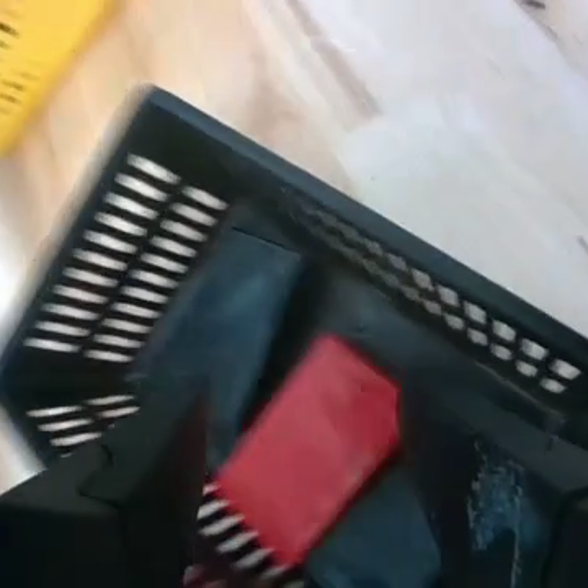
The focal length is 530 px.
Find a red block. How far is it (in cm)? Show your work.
Position in the image: (320, 440)
Edge pixels: (249, 525), (376, 369)
Size in the image = sqrt((376 - 249)^2 + (525 - 369)^2) = 201 px
Actual size: about 6.1 cm
Distance = focal length * actual size / size in the image = 530 * 6.1 / 201 = 16.1 cm
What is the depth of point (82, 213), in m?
0.164
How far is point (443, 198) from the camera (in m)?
0.163
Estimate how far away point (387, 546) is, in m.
0.151
